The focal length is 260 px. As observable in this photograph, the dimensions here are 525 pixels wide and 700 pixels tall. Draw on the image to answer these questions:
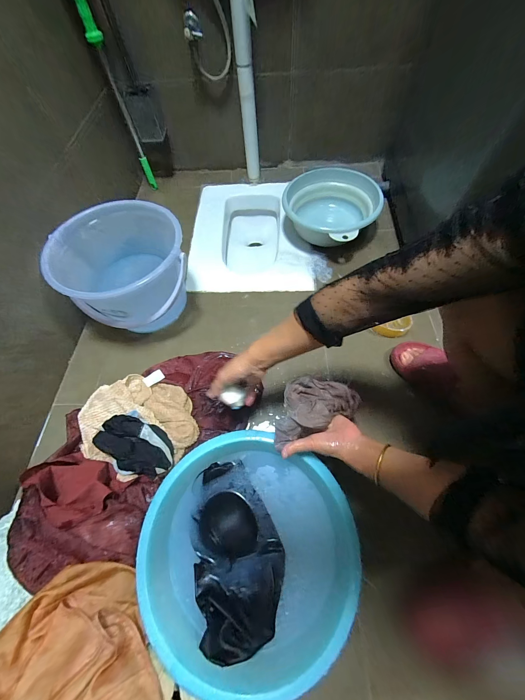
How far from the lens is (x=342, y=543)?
0.414 metres

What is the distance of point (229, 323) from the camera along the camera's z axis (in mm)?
754

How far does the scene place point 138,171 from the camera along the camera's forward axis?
3.148ft

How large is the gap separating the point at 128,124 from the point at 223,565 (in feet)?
4.060

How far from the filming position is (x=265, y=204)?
1.053m

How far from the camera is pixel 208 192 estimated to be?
3.292 ft

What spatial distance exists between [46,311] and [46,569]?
0.515 meters

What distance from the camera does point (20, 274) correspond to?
559 mm

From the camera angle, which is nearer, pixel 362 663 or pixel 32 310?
pixel 362 663

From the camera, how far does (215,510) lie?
48.4 cm

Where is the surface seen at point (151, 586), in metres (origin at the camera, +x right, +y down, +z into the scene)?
(-0.170, 0.362, 0.400)

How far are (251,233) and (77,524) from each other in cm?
107.5

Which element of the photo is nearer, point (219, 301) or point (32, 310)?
point (32, 310)

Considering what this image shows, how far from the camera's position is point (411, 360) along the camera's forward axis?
0.620 metres

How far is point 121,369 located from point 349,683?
0.780 m

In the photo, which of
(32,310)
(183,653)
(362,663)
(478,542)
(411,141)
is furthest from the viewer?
(411,141)

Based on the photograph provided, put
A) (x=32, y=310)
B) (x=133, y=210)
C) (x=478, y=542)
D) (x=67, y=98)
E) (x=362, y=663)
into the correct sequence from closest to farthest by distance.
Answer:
(x=478, y=542), (x=362, y=663), (x=32, y=310), (x=133, y=210), (x=67, y=98)

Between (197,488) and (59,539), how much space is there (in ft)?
0.738

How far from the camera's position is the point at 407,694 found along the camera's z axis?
41.6cm

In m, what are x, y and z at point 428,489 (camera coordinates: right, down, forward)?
(0.208, 0.175, 0.327)

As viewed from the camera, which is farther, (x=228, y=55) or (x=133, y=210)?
(x=228, y=55)

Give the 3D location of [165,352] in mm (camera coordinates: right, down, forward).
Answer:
(-272, 6, 734)

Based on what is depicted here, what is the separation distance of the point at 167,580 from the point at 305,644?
22.4cm
